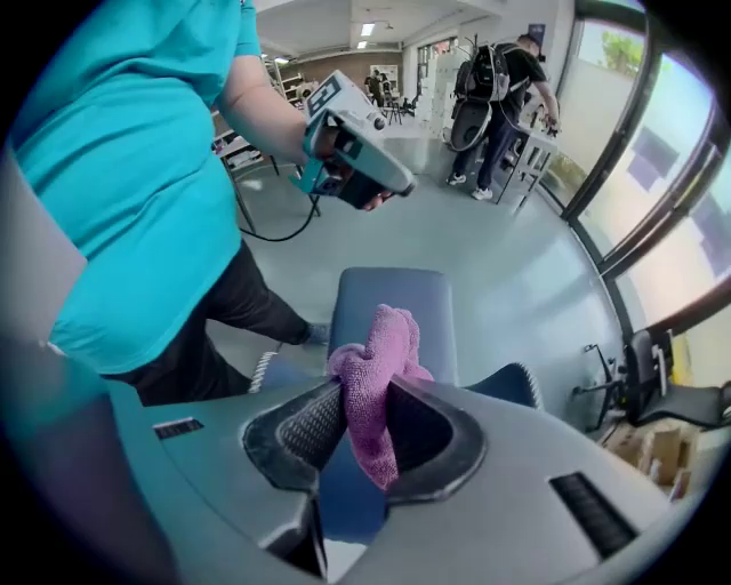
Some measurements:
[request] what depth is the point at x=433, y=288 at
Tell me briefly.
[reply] The point at x=433, y=288 sits 57.4 cm from the camera.
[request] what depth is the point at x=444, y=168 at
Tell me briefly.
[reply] The point at x=444, y=168 sits 184.8 cm from the camera.
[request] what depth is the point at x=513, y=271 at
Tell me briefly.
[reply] The point at x=513, y=271 sits 111.4 cm from the camera.
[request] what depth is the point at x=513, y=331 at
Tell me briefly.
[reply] The point at x=513, y=331 sits 91.4 cm from the camera.
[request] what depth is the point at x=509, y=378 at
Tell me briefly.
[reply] The point at x=509, y=378 sits 23.7 cm from the camera.
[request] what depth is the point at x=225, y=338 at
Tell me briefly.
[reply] The point at x=225, y=338 sits 95.3 cm from the camera.
